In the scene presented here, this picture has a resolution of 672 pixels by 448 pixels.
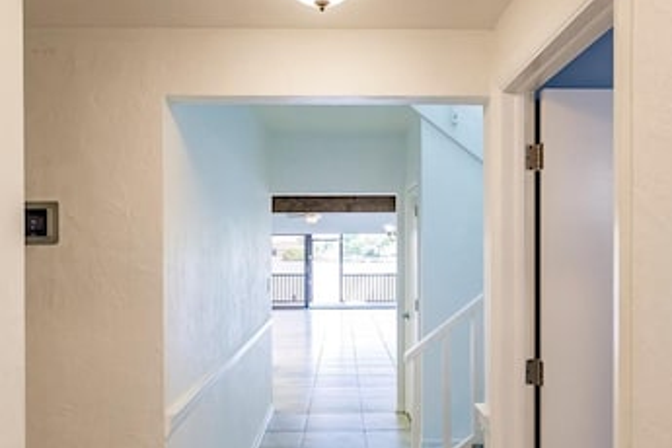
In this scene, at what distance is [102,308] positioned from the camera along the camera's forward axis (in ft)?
7.06

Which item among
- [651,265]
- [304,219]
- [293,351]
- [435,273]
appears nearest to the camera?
[651,265]

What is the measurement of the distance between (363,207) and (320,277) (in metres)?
8.44

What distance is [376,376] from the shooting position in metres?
7.07

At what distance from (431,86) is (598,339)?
1.04m

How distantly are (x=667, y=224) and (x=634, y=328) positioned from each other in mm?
216

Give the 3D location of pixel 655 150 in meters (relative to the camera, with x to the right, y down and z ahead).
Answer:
(0.54, -0.12, 1.01)

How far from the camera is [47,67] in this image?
2176mm

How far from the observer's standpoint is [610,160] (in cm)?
197

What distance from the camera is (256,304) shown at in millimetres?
4417

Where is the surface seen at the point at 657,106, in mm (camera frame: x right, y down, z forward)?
(540, -196, 1002)

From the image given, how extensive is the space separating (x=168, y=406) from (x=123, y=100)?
1.10 meters

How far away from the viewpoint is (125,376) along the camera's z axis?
84.1 inches

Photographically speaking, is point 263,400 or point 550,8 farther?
point 263,400

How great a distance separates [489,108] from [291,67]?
721 millimetres

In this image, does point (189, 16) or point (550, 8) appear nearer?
point (550, 8)

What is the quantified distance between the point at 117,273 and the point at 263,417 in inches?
119

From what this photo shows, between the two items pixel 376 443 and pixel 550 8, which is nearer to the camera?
pixel 550 8

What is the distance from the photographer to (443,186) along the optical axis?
165 inches

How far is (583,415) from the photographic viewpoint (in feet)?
6.28

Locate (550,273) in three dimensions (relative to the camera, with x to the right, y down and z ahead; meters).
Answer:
(0.71, 0.17, 1.94)

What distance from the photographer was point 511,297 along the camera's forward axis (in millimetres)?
1959

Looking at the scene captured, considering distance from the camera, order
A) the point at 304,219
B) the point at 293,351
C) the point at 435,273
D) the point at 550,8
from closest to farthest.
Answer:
the point at 550,8, the point at 435,273, the point at 293,351, the point at 304,219
